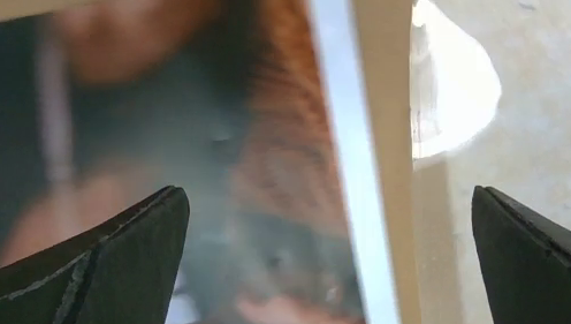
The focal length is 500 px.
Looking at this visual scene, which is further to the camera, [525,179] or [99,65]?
[525,179]

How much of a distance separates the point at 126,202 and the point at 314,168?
88mm

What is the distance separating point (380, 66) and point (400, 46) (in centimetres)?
1.2

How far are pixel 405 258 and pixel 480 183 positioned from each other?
0.054 m

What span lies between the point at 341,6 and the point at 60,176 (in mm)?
146

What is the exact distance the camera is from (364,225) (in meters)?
0.247

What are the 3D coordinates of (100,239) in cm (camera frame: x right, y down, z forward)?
(-3.5, 1.5, 10.0)

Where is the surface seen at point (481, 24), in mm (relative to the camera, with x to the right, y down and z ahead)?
(88, -62, 213)

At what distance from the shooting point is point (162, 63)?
0.215 meters

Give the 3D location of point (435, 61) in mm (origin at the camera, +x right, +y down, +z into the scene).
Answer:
(69, -46, 219)

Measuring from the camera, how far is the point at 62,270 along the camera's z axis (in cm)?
8.5

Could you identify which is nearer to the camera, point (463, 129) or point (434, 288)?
point (463, 129)

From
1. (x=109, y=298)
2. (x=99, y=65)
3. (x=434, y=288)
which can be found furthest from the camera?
(x=434, y=288)

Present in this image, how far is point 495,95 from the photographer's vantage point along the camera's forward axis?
22.5 cm

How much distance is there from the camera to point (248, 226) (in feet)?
0.799

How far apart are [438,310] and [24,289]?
0.235 metres

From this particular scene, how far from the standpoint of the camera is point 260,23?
0.210 m

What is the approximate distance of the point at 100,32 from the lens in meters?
0.210

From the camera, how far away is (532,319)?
0.102m

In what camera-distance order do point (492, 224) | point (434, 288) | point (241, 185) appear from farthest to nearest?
point (434, 288), point (241, 185), point (492, 224)

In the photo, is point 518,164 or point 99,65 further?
point 518,164

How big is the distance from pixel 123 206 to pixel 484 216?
0.166 m

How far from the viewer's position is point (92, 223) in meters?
0.240
